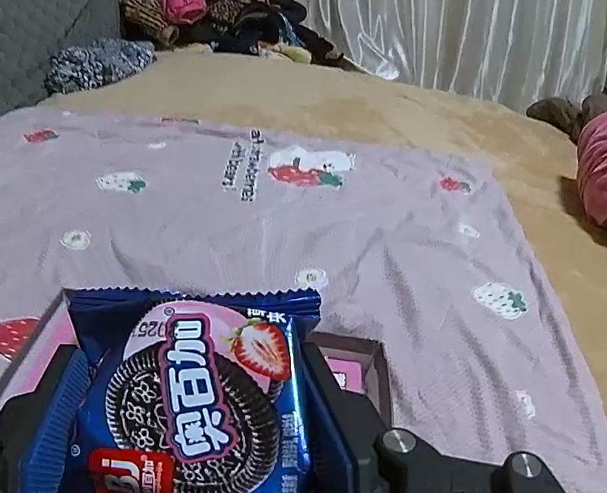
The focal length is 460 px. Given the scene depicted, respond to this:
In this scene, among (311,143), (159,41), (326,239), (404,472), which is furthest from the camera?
(159,41)

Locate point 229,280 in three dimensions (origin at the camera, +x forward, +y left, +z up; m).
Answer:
(0.468, 0.077, -0.036)

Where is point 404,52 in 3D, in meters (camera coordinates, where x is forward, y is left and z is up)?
(2.307, -0.602, 1.042)

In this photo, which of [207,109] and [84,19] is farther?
[84,19]

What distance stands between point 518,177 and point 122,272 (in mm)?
819

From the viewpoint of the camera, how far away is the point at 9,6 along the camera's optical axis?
2.693 ft

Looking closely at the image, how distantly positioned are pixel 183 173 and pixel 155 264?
224 millimetres

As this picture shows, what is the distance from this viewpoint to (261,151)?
76.0 cm

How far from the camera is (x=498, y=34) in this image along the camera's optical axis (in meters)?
2.295

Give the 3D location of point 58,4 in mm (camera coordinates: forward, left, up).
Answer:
(1023, 657, 702)

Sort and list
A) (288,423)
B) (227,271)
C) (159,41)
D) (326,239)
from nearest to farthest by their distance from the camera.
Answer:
(288,423) → (227,271) → (326,239) → (159,41)

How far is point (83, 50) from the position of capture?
1098 mm

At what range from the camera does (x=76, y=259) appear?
455 millimetres

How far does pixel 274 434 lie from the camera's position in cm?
9.3

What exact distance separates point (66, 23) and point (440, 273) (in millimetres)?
1199

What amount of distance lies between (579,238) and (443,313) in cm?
43.5

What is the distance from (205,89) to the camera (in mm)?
1091

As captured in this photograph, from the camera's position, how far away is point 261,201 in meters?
0.621

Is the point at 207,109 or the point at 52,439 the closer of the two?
the point at 52,439

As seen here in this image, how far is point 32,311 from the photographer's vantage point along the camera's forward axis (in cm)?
38.7

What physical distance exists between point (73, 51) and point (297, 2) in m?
1.263

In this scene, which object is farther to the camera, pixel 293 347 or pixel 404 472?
pixel 293 347
